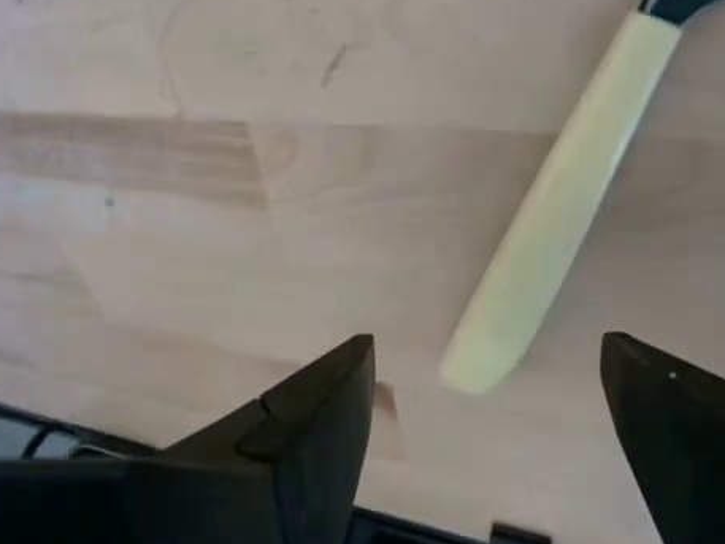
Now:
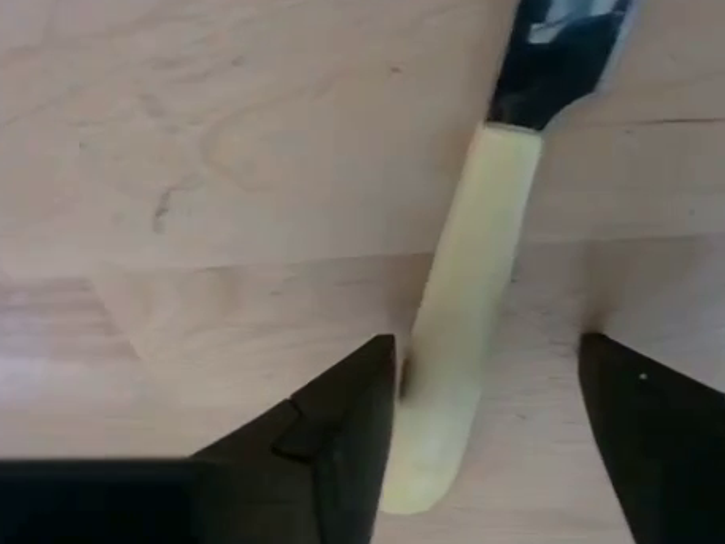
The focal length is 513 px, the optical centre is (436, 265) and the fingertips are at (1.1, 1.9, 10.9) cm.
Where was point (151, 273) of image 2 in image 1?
[306, 124]
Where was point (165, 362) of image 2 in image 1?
[291, 214]
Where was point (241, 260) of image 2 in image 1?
[388, 120]
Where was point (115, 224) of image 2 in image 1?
[288, 74]
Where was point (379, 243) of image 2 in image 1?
[511, 120]
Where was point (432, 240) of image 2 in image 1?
[559, 123]
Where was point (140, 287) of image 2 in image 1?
[291, 137]
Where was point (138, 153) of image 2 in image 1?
[329, 4]
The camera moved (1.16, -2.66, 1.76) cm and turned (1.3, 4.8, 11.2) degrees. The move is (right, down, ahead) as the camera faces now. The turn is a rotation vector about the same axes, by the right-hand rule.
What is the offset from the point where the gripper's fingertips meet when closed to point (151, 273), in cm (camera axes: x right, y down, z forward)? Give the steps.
Match in image 1: (306, 124)
Lens distortion: small
Corrected for the turn = (306, 124) rotated by (-1.3, -4.8, -11.2) degrees = (236, 165)
Parallax in y = 165 − 273 = -108 px
Pixels from centre = 165 − 265 = -100 px
Depth = (focal length × move down − pixels from centre × move ahead) ÷ parallax = (513 × (-2.66) − (-100) × 1.76) ÷ (-108) = (-1364.58 − (-176)) ÷ (-108) = -1188.58 ÷ (-108) = 11.0 cm
Right of the camera = (x − centre x) × depth ÷ focal length = (151 − 436) × 11.0 ÷ 513 = -6.1 cm
Down from the camera = (y − centre y) × depth ÷ focal length = (273 − 265) × 11.0 ÷ 513 = 0.2 cm
From the fingertips = (right, down, depth) − fingertips = (-6.1, 0.2, 11.0) − (1.1, 1.9, 10.9) = (-7.2, -1.7, 0.1) cm
Between the fingers? no
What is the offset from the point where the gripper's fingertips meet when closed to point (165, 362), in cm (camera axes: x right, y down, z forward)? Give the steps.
Match in image 1: (291, 214)
Lens distortion: small
Corrected for the turn = (291, 214) rotated by (-1.3, -4.8, -11.2) degrees = (238, 259)
Parallax in y = 259 − 362 = -103 px
Pixels from centre = 259 − 265 = -6 px
Depth = (focal length × move down − pixels from centre × move ahead) ÷ parallax = (513 × (-2.66) − (-6) × 1.76) ÷ (-103) = (-1364.58 − (-10.56)) ÷ (-103) = -1354.02 ÷ (-103) = 13.1 cm
Right of the camera = (x − centre x) × depth ÷ focal length = (165 − 436) × 13.1 ÷ 513 = -6.9 cm
Down from the camera = (y − centre y) × depth ÷ focal length = (362 − 265) × 13.1 ÷ 513 = 2.5 cm
From the fingertips = (right, down, depth) − fingertips = (-6.9, 2.5, 13.1) − (1.1, 1.9, 10.9) = (-8.0, 0.6, 2.2) cm
Between the fingers? no
